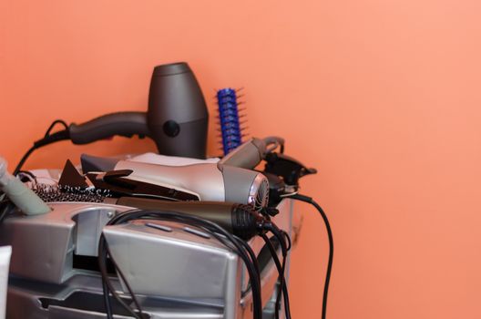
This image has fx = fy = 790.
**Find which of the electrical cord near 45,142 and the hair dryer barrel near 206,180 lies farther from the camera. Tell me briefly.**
I'd go with the electrical cord.

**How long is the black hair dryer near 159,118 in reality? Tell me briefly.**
My estimate is 24.0 centimetres.

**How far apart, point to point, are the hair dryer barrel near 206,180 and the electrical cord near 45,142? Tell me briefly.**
Just about 39.8 centimetres.

